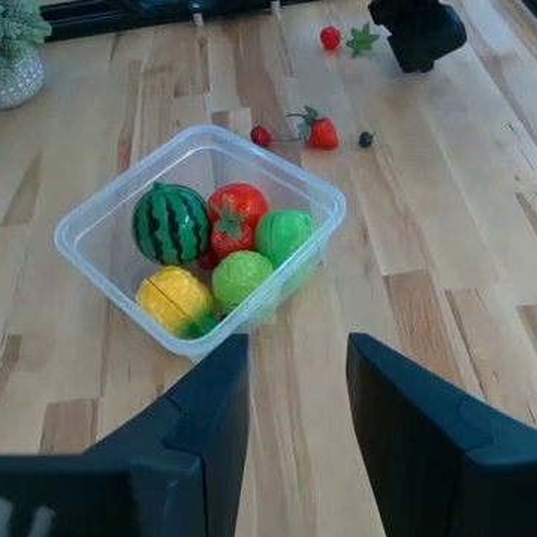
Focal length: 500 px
1. If someone behind the camera can't find the striped melon, should I say check to the left or right of the strawberry at (323, 136)?
Left
2. If the striped melon were slid straight up to the top edge of the photo, would it still be in the right half?
No
